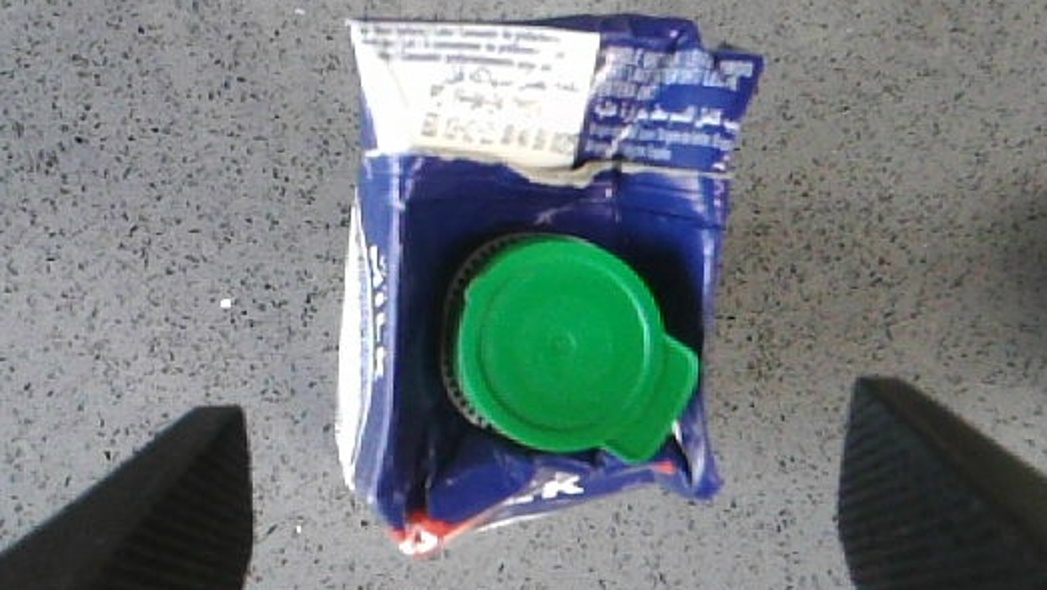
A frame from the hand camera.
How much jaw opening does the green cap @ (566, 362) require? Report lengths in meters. 0.038 m
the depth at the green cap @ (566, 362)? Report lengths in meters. 0.152 m
